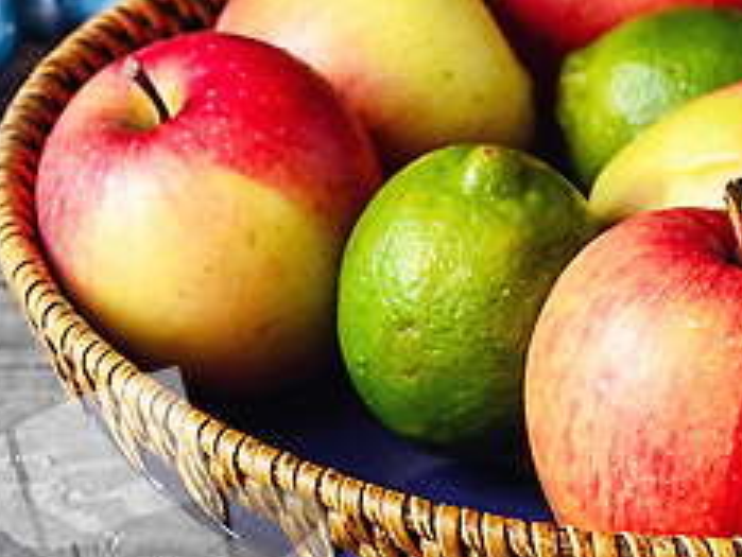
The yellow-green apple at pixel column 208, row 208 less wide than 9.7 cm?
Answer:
yes
